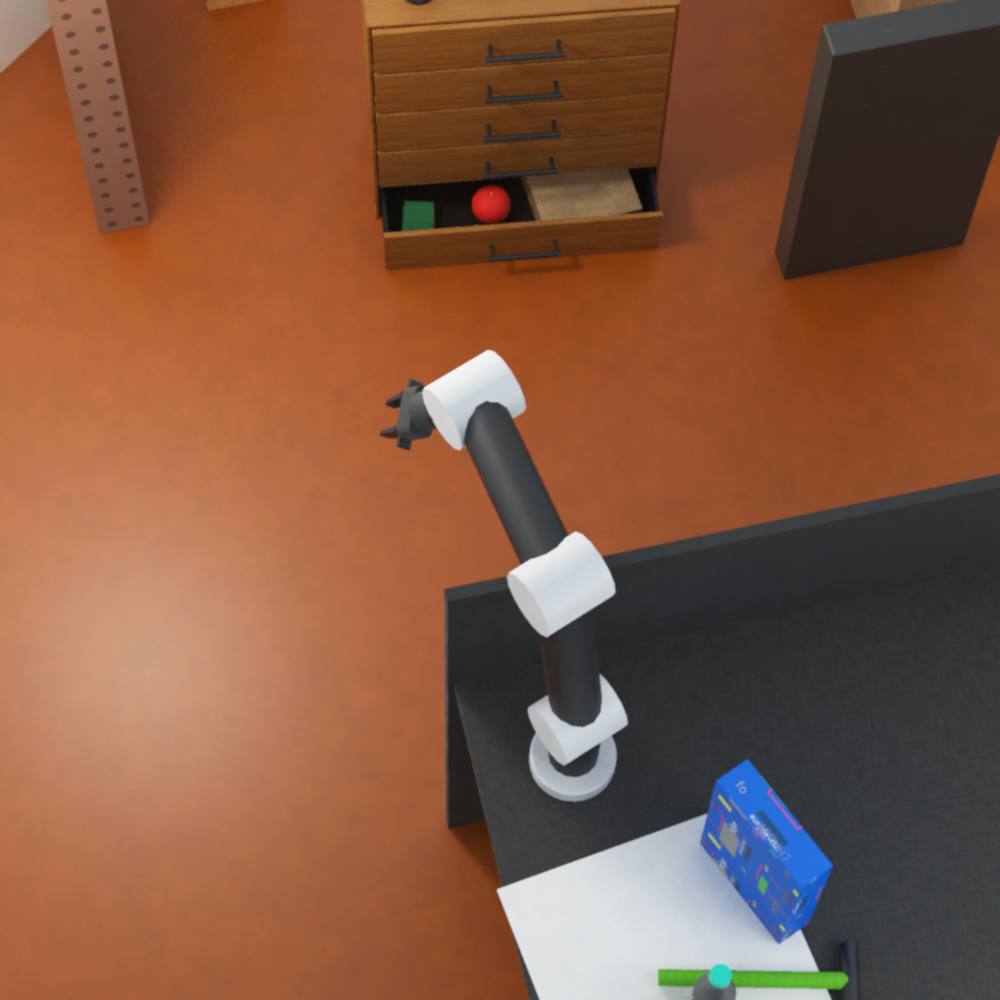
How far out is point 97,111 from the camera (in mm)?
4883

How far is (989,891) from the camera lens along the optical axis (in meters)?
3.986

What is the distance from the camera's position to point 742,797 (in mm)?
3747

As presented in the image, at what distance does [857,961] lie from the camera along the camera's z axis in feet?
12.845

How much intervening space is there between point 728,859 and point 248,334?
1.705 metres

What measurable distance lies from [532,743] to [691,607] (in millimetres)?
315

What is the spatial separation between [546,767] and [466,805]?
2.151 feet

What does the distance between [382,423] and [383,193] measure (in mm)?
456

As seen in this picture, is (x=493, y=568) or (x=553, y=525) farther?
(x=493, y=568)

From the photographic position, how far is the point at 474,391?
145.75 inches

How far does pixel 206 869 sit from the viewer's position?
4706 millimetres

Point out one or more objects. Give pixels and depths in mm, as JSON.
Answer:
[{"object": "hammer", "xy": [783, 978], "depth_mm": 3898}, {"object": "bottle", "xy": [715, 985], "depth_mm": 3691}]

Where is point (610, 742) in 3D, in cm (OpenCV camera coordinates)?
(16.6, 36.3, 404.0)

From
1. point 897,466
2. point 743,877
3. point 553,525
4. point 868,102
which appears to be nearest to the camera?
point 553,525

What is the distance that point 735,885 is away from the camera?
396.9 cm

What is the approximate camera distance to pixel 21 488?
501.6 centimetres

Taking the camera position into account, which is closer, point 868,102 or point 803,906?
point 803,906

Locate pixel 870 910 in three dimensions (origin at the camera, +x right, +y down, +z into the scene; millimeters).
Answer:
(546, 605, 3971)
